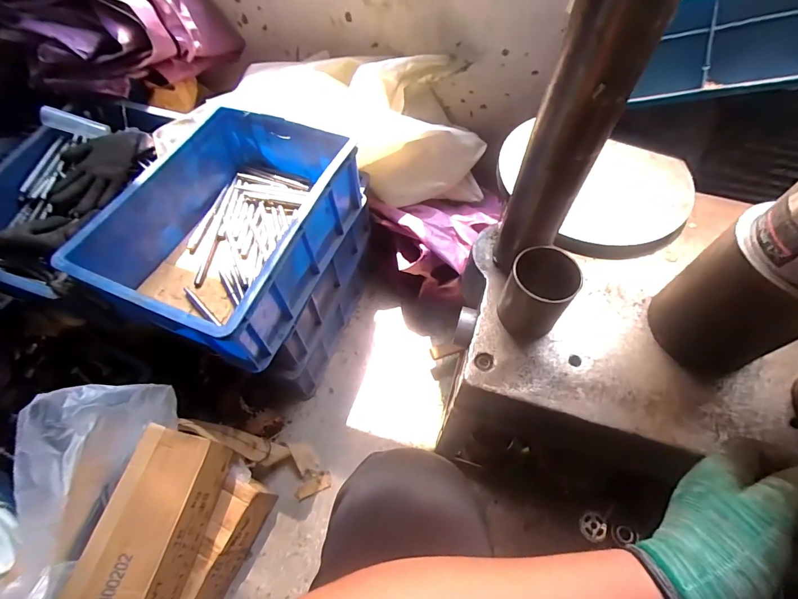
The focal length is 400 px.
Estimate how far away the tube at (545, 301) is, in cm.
44.5
